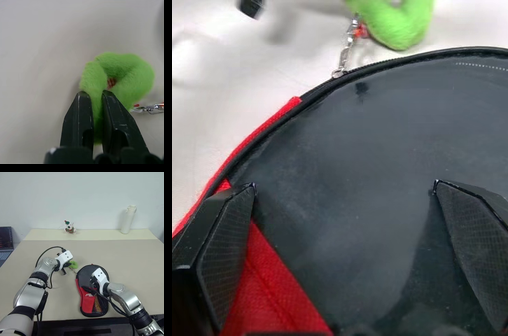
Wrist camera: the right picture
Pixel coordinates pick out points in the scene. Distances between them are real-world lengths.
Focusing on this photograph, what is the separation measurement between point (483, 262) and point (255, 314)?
6.5cm

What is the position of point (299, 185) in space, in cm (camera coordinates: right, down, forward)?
(-1.6, 0.7, 10.6)

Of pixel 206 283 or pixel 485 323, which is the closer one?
pixel 206 283

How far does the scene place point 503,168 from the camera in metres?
0.12

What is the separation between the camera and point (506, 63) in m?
0.14

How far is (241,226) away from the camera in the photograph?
8.1 cm

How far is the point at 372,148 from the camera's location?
0.12 metres

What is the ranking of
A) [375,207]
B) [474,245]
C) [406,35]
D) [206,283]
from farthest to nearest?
[406,35] > [375,207] > [474,245] > [206,283]

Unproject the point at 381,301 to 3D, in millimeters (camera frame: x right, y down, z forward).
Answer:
(13, 42, 88)

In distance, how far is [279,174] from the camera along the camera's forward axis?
106 millimetres

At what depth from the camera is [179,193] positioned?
0.352ft

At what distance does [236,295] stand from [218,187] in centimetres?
4.0

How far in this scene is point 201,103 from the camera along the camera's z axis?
13.5cm

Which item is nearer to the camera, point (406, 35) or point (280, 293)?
point (280, 293)

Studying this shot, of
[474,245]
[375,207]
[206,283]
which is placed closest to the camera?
[206,283]

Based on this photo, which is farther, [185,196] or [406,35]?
[406,35]

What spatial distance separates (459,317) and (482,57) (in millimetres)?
120

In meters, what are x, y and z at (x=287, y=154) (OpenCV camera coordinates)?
(-0.021, -0.005, 0.110)

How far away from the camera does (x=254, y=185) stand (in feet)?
0.33

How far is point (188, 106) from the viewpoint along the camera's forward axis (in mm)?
133

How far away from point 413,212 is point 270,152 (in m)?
0.06

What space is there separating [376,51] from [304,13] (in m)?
0.06
